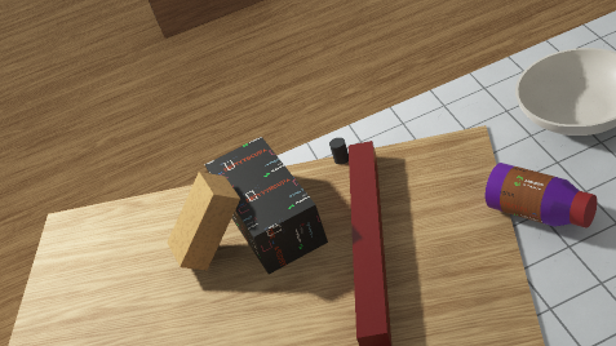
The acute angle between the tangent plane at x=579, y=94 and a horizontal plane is 1°.
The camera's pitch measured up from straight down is 51°.
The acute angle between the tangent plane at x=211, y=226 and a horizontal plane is 90°.
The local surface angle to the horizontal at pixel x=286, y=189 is 0°.
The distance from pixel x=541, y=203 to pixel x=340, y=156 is 23 cm.
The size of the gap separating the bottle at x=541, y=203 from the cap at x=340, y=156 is 17 cm.
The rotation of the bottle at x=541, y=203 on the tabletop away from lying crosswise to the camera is 36°.
